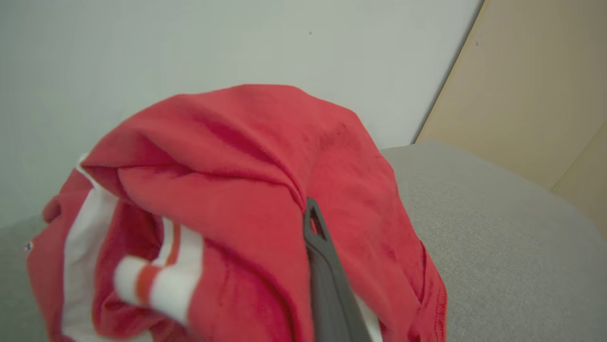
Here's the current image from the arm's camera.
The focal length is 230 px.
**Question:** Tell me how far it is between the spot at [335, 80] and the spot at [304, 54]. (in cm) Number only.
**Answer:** 13.0

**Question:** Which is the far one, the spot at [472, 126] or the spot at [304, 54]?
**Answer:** spot at [472, 126]

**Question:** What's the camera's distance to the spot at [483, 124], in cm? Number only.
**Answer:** 89.5

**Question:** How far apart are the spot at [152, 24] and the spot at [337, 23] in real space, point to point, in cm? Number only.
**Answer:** 38.4

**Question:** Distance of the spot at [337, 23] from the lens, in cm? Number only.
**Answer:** 52.3

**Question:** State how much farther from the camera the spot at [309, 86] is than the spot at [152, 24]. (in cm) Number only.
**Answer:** 23.9

